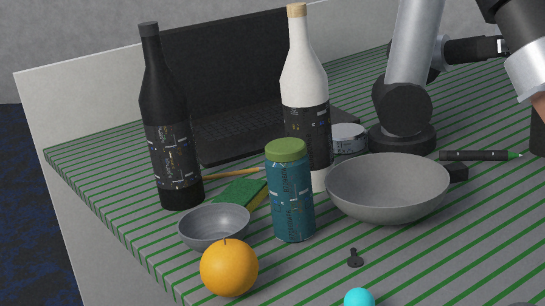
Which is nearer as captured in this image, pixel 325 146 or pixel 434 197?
pixel 434 197

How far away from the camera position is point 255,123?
123.1 centimetres

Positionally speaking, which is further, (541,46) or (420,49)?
(420,49)

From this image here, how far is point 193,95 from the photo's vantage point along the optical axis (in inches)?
49.76

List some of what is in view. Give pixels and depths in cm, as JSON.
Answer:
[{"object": "bottle", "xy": [168, 127], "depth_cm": 87.3}, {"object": "can", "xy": [348, 138], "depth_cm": 104.2}, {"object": "pen", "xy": [232, 173], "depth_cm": 102.5}]

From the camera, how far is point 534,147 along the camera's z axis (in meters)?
0.97

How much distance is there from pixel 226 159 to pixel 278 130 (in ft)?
0.51

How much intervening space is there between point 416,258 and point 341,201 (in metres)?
0.13

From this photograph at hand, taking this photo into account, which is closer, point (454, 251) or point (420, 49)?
point (454, 251)

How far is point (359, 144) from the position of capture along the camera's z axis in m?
1.05

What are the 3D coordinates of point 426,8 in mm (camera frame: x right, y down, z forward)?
(251, -235, 922)

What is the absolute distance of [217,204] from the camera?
85.2 centimetres

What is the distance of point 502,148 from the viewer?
1007mm

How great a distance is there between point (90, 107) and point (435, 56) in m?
0.77

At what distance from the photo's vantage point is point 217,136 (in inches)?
46.78

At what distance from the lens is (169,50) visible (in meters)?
1.22

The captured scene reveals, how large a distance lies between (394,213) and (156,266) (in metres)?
0.34

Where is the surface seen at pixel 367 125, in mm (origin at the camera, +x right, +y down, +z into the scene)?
(199, -58, 1181)
